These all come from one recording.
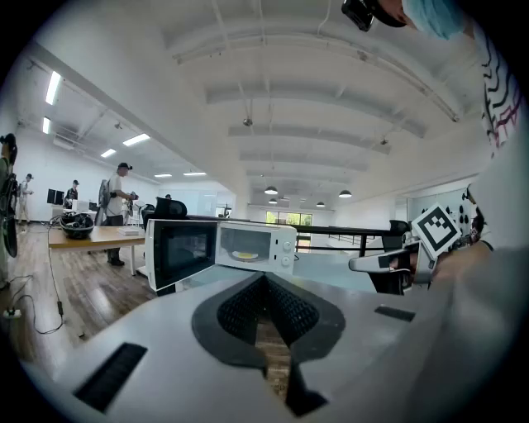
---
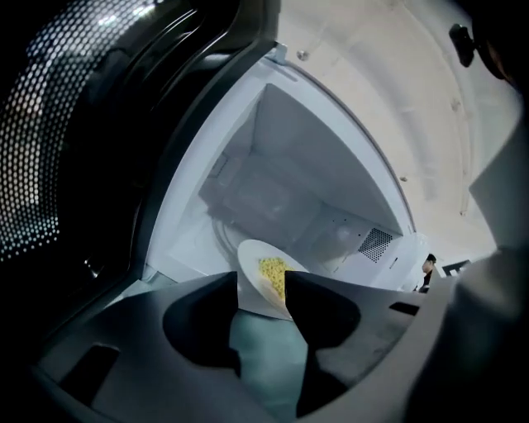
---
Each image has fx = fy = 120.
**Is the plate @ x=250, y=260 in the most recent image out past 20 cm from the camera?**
No

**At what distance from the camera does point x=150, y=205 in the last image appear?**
About 6.9 cm.

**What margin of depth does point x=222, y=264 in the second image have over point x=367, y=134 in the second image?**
5.7 cm more distance.

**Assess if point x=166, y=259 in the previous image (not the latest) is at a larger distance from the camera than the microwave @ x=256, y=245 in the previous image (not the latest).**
No

